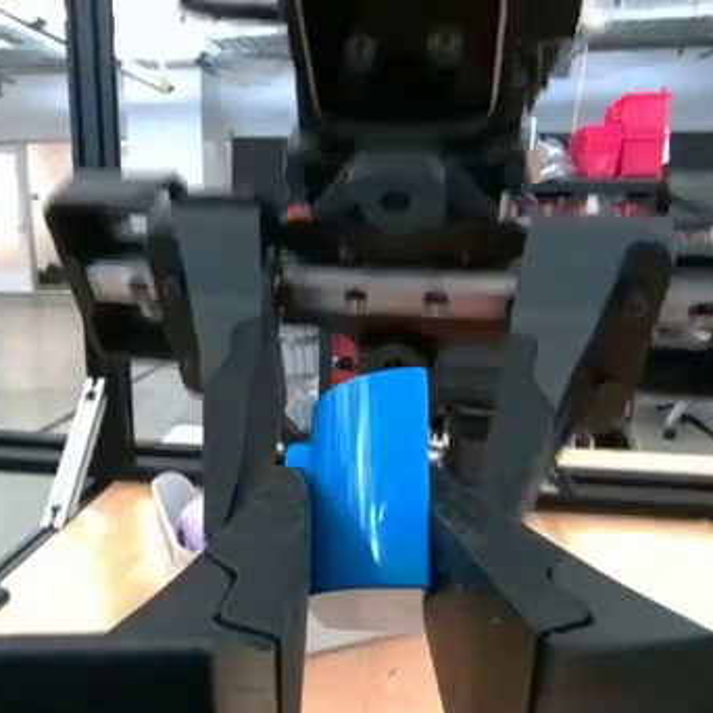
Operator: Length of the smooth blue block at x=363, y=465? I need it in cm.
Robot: 3.0
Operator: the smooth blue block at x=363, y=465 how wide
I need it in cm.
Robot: 1.7
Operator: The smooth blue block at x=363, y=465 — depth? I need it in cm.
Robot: 9.5
